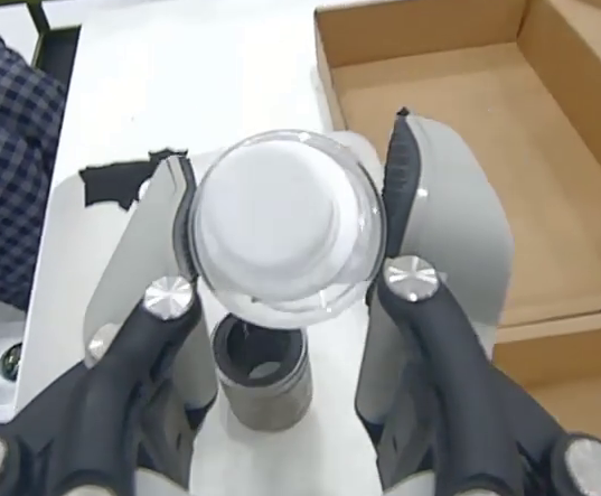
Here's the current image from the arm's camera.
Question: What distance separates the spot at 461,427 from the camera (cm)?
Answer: 7.3 cm

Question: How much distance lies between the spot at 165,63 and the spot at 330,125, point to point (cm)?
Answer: 20.0 cm

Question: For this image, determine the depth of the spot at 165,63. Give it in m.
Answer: 0.542 m

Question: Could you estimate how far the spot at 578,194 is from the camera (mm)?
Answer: 409 mm

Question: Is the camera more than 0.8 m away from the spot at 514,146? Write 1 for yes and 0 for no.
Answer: 0

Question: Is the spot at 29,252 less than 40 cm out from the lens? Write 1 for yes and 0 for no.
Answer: 0

